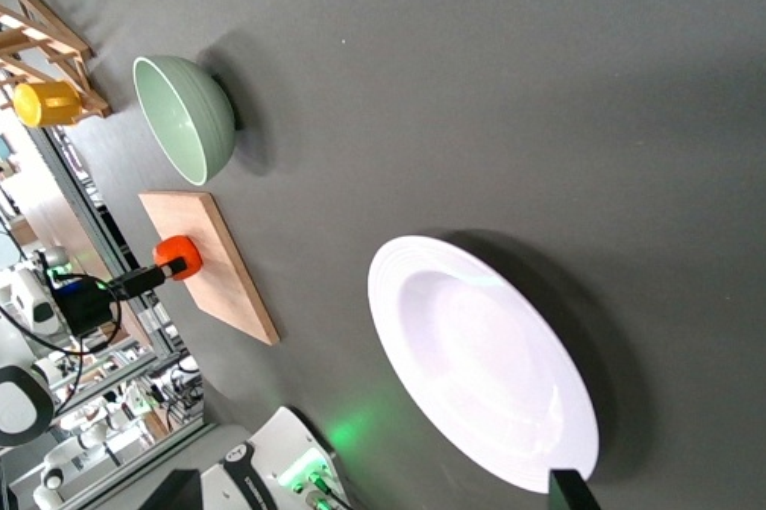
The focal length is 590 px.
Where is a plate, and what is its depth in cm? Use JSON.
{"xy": [470, 348], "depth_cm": 46.3}
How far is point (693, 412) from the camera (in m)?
0.331
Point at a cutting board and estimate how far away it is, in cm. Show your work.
Position in the image: (224, 290)
Edges: (173, 192), (247, 333)
Span in the image = sqrt((247 - 173)^2 + (333 - 192)^2) = 159 px
Real span: about 24.3 cm
Distance from the camera = focal length * real span / span in the image = 590 * 24.3 / 159 = 90.2 cm
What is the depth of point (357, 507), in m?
1.018
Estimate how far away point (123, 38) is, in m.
0.738
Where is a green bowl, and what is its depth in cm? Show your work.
Position in the image: (187, 108)
Edges: (161, 56), (218, 172)
Span in the image = sqrt((218 - 161)^2 + (172 - 56)^2) = 129 px
Real span: about 11.7 cm
Distance from the camera = focal length * real span / span in the image = 590 * 11.7 / 129 = 53.5 cm
